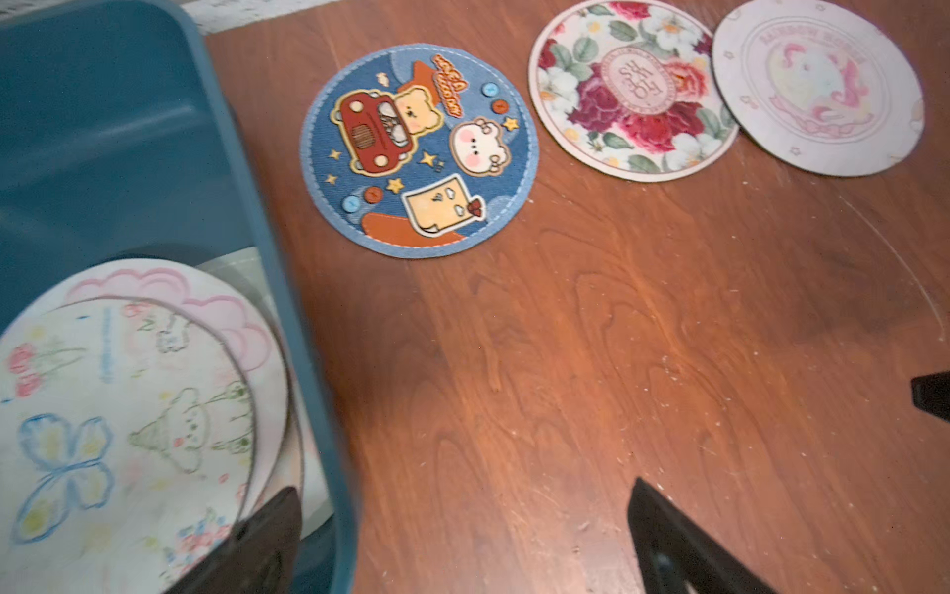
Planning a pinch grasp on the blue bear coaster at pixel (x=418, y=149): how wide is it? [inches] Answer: 7.2
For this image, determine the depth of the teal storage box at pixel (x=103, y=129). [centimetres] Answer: 24.5
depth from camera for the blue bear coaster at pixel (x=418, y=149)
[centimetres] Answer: 26.2
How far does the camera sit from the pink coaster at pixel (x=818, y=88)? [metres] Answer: 0.283
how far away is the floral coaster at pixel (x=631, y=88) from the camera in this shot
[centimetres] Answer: 28.1
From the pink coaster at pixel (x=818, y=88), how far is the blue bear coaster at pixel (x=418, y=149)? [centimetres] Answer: 34.4
